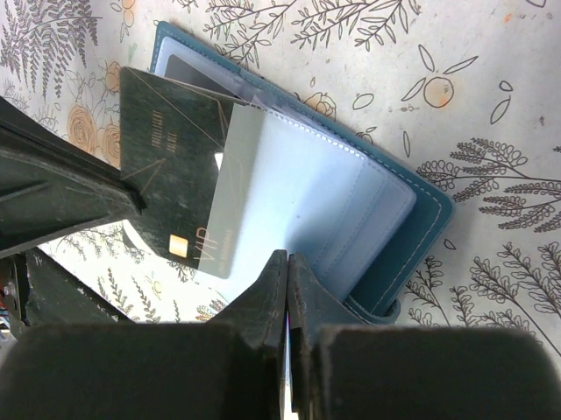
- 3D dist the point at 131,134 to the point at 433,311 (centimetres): 12.8
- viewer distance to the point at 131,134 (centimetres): 14.7
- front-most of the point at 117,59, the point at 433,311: point at 433,311
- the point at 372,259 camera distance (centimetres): 12.7
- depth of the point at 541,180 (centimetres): 10.3
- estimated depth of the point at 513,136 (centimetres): 10.6
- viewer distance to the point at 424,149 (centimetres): 12.2
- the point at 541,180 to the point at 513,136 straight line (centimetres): 1.4
